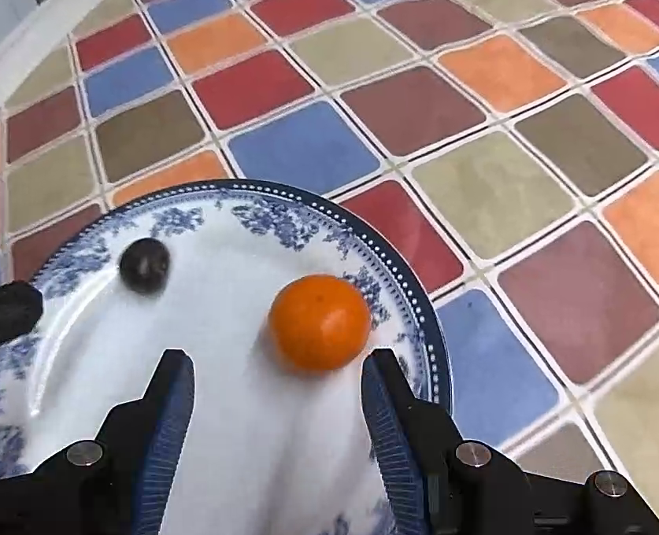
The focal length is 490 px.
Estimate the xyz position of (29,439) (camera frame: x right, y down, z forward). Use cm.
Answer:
(-13.6, 8.3, 18.5)

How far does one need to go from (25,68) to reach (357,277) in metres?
0.380

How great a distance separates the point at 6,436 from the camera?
7.19 inches

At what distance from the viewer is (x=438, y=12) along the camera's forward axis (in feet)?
1.086

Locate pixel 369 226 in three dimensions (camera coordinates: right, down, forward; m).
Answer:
(0.018, -0.018, 0.219)

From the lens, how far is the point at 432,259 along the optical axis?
0.226 m

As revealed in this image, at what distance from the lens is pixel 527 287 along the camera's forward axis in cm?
21.4

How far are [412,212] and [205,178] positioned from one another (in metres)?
0.116

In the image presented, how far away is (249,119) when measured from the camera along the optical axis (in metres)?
0.285

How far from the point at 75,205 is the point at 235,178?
0.103 m

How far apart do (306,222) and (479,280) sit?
85 millimetres

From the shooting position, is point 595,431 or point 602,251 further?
point 602,251

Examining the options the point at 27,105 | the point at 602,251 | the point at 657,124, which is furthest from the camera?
the point at 27,105

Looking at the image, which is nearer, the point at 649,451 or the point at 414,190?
the point at 649,451

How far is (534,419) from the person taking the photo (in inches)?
7.22

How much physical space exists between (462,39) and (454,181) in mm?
136

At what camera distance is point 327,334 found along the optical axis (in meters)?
0.177

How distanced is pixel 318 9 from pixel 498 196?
8.64 inches

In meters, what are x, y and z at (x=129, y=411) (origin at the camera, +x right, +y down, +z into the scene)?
(-0.039, 0.029, 0.087)

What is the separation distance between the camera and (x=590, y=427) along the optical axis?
0.178 meters

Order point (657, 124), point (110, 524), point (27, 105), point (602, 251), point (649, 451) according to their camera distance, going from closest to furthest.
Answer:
point (110, 524) < point (649, 451) < point (602, 251) < point (657, 124) < point (27, 105)

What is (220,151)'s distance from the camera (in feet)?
0.898
